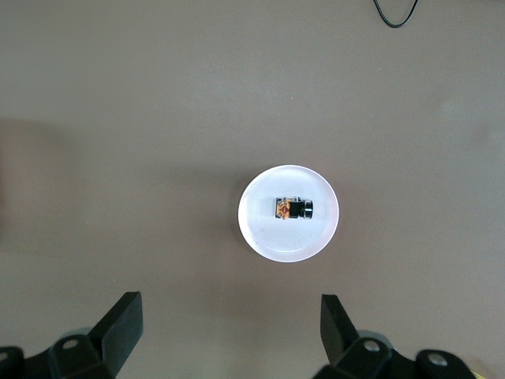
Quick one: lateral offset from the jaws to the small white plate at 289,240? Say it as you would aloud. Right by eight centimetres.
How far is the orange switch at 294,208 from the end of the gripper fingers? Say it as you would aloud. Thirty-nine centimetres.
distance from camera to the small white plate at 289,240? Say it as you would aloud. Fifty-nine centimetres.
